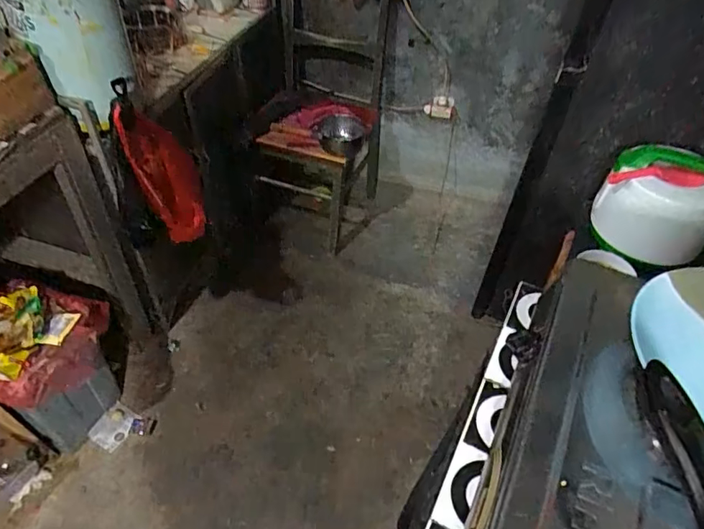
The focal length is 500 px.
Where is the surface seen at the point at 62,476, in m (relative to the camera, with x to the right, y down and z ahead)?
(-0.719, 0.526, 1.245)

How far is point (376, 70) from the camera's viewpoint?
158.1 centimetres

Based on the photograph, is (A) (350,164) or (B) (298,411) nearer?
(B) (298,411)

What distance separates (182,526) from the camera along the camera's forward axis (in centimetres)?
121.9

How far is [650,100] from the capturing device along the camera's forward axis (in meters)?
1.086

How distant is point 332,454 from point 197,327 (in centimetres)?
57.9

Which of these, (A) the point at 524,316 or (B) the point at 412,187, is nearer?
(A) the point at 524,316

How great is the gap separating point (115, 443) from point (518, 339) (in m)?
1.134

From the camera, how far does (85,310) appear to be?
3.770ft

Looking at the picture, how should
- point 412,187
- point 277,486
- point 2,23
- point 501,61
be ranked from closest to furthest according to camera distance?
point 2,23, point 277,486, point 501,61, point 412,187

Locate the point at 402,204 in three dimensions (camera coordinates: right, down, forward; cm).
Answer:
(21.3, -25.2, 210.6)

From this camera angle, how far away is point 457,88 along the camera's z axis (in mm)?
1653

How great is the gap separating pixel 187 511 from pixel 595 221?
3.897ft

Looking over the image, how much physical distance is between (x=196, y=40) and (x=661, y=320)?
3.963ft

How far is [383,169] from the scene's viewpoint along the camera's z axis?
201.5 cm

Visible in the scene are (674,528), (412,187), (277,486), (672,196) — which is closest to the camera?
(674,528)

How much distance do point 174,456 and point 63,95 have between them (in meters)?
0.909

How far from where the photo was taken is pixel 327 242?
1.848 m

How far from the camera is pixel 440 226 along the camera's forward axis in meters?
1.935

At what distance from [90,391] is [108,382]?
4.6cm

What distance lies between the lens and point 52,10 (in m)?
0.817

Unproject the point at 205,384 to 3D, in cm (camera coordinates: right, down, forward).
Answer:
(-42.3, 34.8, 144.9)

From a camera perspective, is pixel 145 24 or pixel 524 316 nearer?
pixel 524 316
